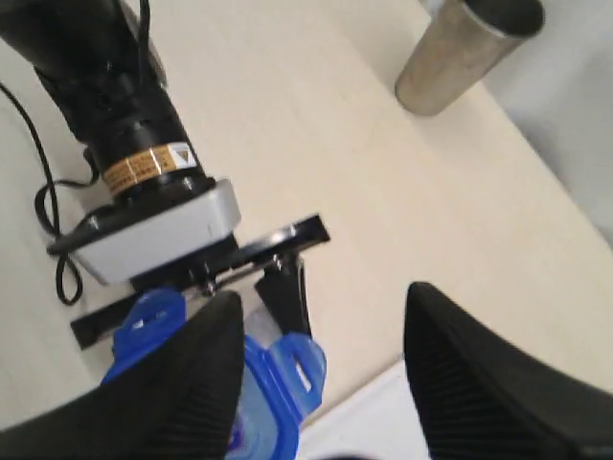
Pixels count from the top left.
Which sits further from the lens, the lid near x=283, y=383 or the spot at x=221, y=172?
A: the spot at x=221, y=172
B: the lid near x=283, y=383
Answer: A: the spot at x=221, y=172
which is deeper the spot at x=601, y=35 or the spot at x=39, y=362
A: the spot at x=39, y=362
B: the spot at x=601, y=35
Answer: B: the spot at x=601, y=35
Please report the distance between the lens and the tumbler near x=468, y=48.
A: 43 cm
B: 18 cm
C: 28 cm
D: 12 cm
Answer: A: 43 cm
What's the camera depth reading for the spot at x=173, y=27?
A: 104 cm
B: 48 cm
C: 225 cm
D: 485 cm
Answer: B: 48 cm
Please report the distance between the lens and the spot at x=163, y=331.
A: 14 cm
B: 31 cm
C: 20 cm
Answer: C: 20 cm
What's the range from the camera to the spot at x=418, y=233?
A: 28 cm
B: 47 cm
Answer: B: 47 cm
